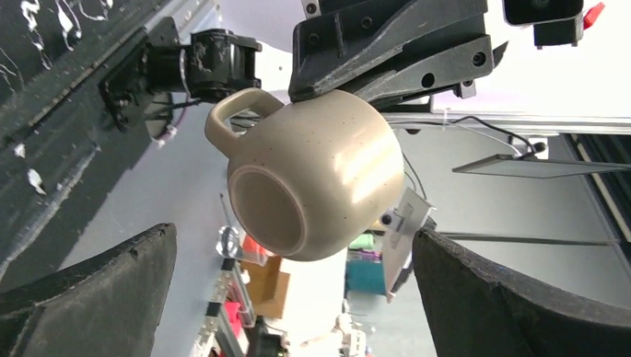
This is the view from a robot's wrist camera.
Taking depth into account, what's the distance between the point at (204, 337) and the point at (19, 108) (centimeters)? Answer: 55.8 centimeters
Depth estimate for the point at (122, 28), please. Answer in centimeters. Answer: 47.3 centimeters
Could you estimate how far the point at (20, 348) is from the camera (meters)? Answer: 0.063 meters
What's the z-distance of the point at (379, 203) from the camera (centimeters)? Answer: 16.1 centimeters
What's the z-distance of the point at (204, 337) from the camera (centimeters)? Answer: 75.1 centimeters
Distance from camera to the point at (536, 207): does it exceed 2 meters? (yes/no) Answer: Yes
